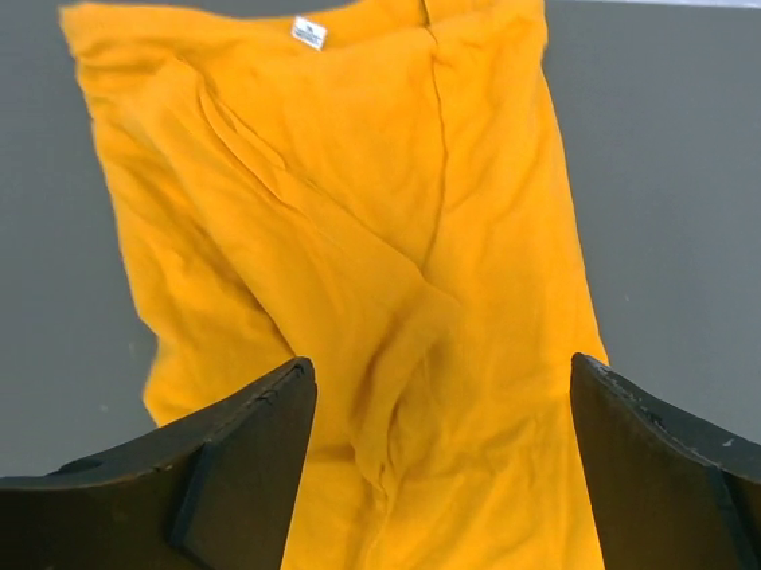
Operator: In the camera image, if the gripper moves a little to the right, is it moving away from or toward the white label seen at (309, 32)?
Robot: away from
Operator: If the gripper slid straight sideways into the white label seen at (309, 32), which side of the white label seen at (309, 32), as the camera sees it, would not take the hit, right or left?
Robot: left
